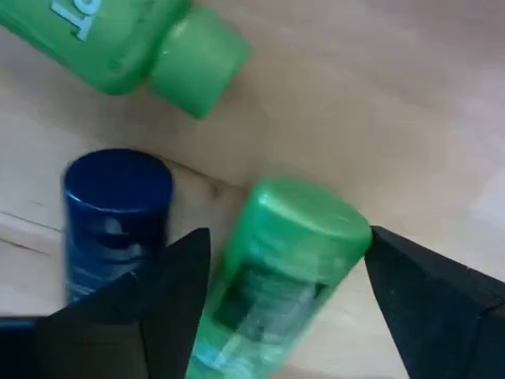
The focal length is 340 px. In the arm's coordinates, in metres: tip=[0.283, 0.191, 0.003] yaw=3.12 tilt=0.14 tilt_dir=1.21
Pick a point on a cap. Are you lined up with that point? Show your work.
Cap: pixel (204, 52)
Where the gripper would land: (295, 247)
Offset right in the image ≈ -0.022 m
Offset up in the image ≈ 0.059 m
Image right, in the arm's axes = (cos(yaw), sin(yaw)) = (cos(3.12), sin(3.12)) = (-1.000, 0.022)
Image up, in the arm's axes = (-sin(yaw), cos(yaw)) = (-0.022, -1.000)
Move = offset right · image right + offset up · image up = -0.022 · (-1.000, 0.022) + 0.059 · (-0.022, -1.000) = (0.021, -0.059) m
Goal = tip + move = (0.283, 0.191) + (0.021, -0.059) = (0.304, 0.132) m
Distance to move = √(0.021² + (-0.059)²) = 0.063 m
Lined up (within 0.02 m)? 0.063 ≥ 0.02, so no
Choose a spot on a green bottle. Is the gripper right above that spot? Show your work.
Green bottle: pixel (300, 241)
Where the gripper would land: (295, 247)
Offset right in the image ≈ 0.000 m
Offset up in the image ≈ 0.015 m
Image right, in the arm's axes = (cos(yaw), sin(yaw)) = (cos(3.12), sin(3.12)) = (-1.000, 0.022)
Image up, in the arm's axes = (-sin(yaw), cos(yaw)) = (-0.022, -1.000)
Move = offset right · image right + offset up · image up = 0.000 · (-1.000, 0.022) + 0.015 · (-0.022, -1.000) = (0.000, -0.015) m
Goal = tip + move = (0.283, 0.191) + (0.000, -0.015) = (0.283, 0.176) m
Distance to move = √(0.000² + (-0.015)²) = 0.015 m
Lined up (within 0.02 m)? 0.015 < 0.02, so yes
